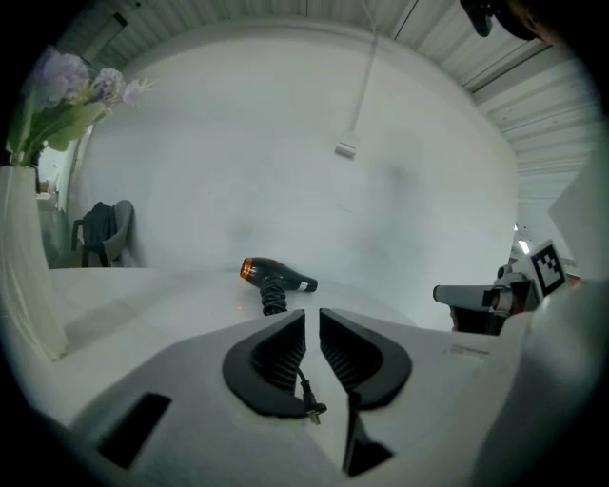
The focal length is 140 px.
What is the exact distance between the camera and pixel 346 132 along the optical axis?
0.53 meters

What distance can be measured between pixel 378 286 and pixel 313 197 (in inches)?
20.15

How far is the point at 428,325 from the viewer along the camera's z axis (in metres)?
0.69

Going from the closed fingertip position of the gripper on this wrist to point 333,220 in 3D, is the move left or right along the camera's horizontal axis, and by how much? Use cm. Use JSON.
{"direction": "right", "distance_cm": 10.2}

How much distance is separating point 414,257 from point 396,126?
0.66 metres

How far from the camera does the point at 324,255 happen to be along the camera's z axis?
59.9cm

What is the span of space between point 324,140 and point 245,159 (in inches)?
13.56

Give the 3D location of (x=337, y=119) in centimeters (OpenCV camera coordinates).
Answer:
(13.6, -54.7, 51.5)

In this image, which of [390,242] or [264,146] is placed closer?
[264,146]

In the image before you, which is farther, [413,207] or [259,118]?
[413,207]

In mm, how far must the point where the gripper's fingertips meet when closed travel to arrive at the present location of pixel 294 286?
315

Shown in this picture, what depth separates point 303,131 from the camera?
1.716ft

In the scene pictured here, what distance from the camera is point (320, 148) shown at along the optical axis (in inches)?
21.13

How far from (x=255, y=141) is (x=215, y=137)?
20.9 cm

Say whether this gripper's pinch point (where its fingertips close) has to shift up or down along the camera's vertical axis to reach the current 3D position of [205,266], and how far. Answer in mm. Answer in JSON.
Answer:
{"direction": "down", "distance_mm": 63}

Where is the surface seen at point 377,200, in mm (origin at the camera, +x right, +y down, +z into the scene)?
(306, -183, 573)

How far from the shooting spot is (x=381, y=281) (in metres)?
0.63

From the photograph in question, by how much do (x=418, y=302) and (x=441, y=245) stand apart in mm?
346

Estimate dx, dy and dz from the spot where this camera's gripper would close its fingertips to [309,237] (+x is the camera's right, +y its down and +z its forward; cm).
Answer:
(0.5, -7.4, 47.8)

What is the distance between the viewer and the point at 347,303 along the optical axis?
1.499 ft

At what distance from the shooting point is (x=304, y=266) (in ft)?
1.98

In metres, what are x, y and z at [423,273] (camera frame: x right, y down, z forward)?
(0.627, 0.167, 0.636)

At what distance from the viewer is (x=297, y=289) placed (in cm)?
42.1

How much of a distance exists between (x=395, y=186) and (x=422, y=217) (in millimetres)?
216
